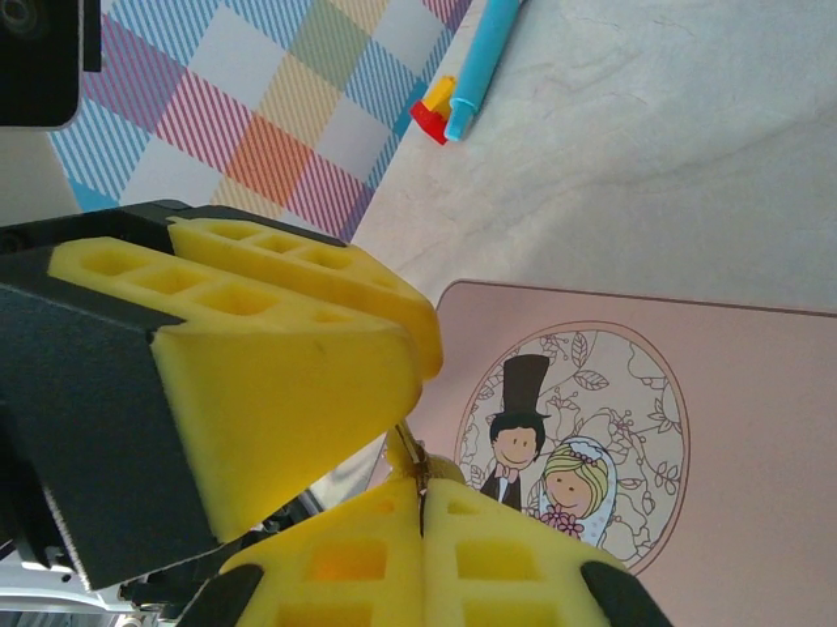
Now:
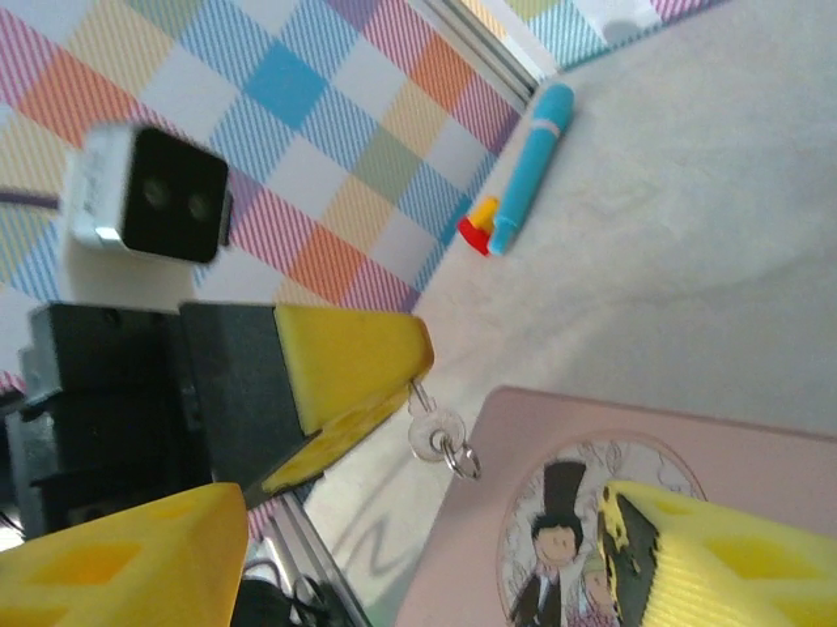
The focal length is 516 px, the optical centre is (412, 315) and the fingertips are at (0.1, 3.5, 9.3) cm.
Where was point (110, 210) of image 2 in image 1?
out of view
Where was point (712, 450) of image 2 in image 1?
[690, 335]
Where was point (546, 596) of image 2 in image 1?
[505, 498]
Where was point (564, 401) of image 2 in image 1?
[526, 293]
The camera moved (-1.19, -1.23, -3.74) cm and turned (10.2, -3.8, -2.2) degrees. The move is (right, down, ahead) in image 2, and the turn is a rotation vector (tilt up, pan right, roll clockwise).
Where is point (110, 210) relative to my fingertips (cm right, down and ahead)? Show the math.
Same point in image 1: out of view, so can't triangulate
Estimated depth ≈ 15.3 cm
Right of the camera = (x - centre x) × depth / focal length = (110 - 412) × 15.3 / 516 = -9.0 cm
Down from the camera = (y - centre y) × depth / focal length = (210 - 315) × 15.3 / 516 = -3.1 cm
From the fingertips = (right, down, depth) - fingertips = (-9.0, -3.1, 15.3) - (0.1, 3.5, 9.3) = (-9.1, -6.6, 6.0) cm
Is that point where the fingertips would close? no
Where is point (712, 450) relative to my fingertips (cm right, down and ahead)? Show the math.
Same point in image 1: (690, 335)
Lens distortion: small
With the camera's turn undone = (690, 335) rotated by (-10.2, 3.8, 2.2) degrees = (741, 444)
Shift in x = 741 - 712 = 29 px
Pixels from centre = 741 - 412 = 329 px
Depth = (focal length × move right - pixels from centre × move ahead) / shift = (516 × (-1.19) - 329 × (-3.74)) / 29 = (-614.04 - (-1230.46)) / 29 = 616.42 / 29 = 21.3 cm
Right of the camera ≈ 12.6 cm
Down from the camera ≈ 5.6 cm
From the fingertips = (right, down, depth) - fingertips = (12.6, 5.6, 21.3) - (0.1, 3.5, 9.3) = (12.5, 2.1, 12.0) cm
Is that point where the fingertips would close? no
